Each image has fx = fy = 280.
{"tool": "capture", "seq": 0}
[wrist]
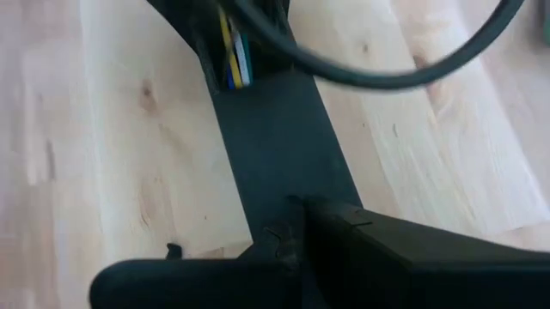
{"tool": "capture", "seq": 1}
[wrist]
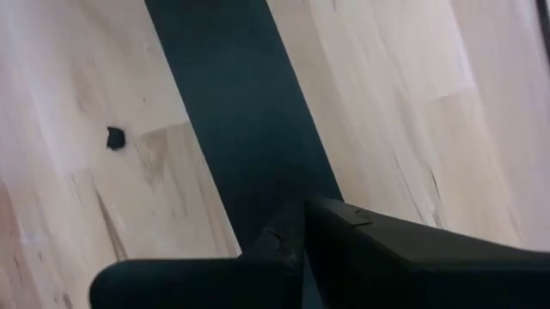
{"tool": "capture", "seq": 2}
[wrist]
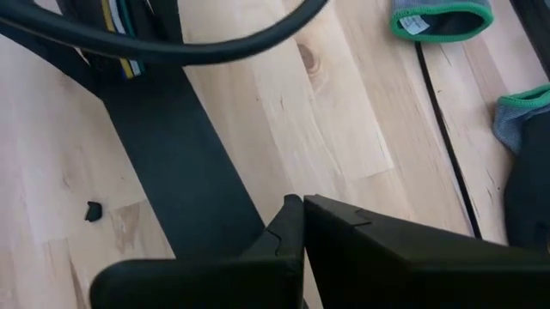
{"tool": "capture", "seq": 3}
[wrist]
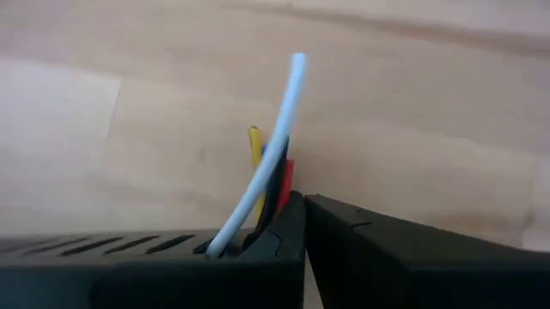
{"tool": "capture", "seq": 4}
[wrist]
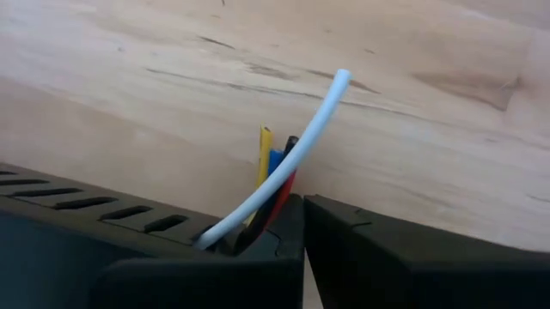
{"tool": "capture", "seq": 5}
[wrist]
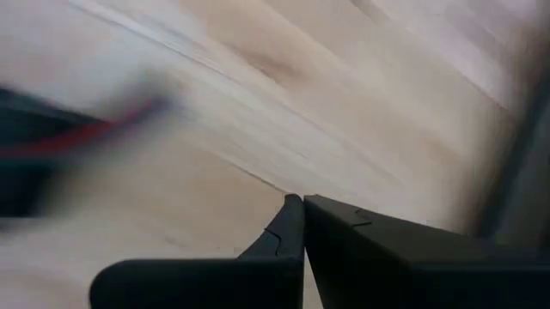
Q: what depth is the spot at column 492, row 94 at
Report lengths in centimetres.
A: 19.2 centimetres
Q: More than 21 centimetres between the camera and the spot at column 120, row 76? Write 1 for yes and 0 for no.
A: 0
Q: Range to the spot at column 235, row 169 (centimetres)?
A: 14.7 centimetres
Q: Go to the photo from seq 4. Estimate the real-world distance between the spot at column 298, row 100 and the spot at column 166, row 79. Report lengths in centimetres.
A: 5.9 centimetres
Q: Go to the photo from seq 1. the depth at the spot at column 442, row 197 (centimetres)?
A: 17.5 centimetres
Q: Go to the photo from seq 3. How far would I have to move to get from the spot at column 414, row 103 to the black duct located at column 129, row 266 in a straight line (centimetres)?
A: 10.3 centimetres
